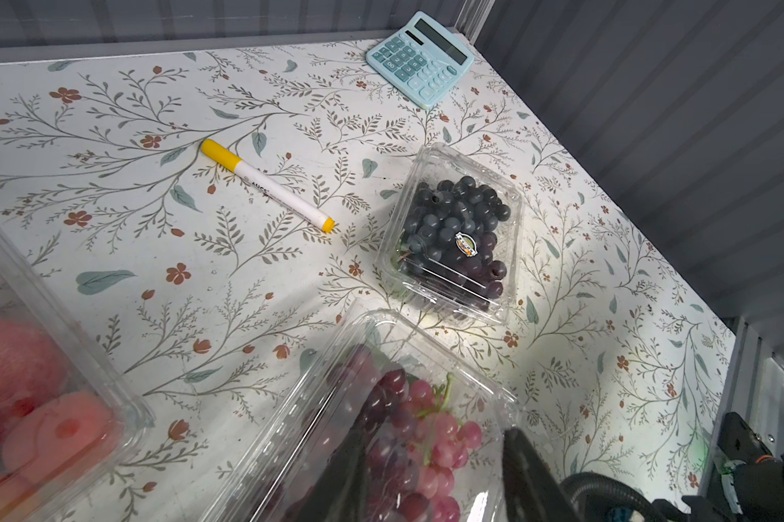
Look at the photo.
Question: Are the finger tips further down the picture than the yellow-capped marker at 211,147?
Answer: Yes.

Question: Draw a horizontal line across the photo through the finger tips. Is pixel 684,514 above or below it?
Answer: Pixel 684,514 appears below the finger tips in the photo.

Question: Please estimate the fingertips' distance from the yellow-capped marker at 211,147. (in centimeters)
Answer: 34.4 centimeters away.

